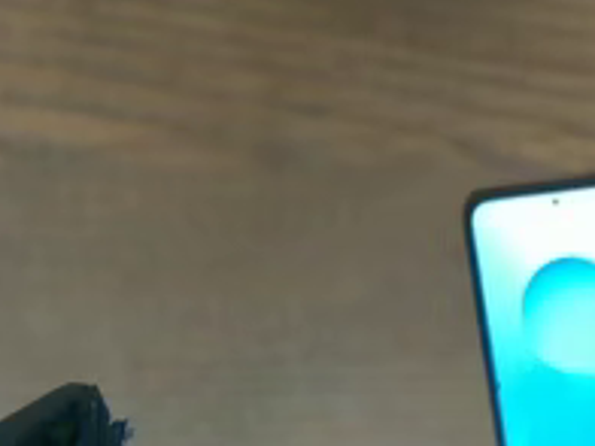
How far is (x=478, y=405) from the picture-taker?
1.268ft

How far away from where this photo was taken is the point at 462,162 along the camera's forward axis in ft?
1.316

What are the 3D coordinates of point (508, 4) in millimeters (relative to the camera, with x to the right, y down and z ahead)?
(90, -94, 414)

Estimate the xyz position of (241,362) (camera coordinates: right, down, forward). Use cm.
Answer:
(-1.8, 5.0, 38.3)

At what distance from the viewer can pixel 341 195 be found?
0.396 m

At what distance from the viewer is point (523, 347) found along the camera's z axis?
1.261ft

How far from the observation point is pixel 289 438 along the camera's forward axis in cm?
38.1

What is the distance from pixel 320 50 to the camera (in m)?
0.404

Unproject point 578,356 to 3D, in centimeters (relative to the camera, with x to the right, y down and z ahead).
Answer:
(11.0, 5.3, 38.4)

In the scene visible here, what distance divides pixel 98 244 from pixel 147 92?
59 millimetres

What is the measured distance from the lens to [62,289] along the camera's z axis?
383mm

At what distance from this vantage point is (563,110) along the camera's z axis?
40.8cm

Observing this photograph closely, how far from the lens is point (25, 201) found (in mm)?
387

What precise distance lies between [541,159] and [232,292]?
13.4cm
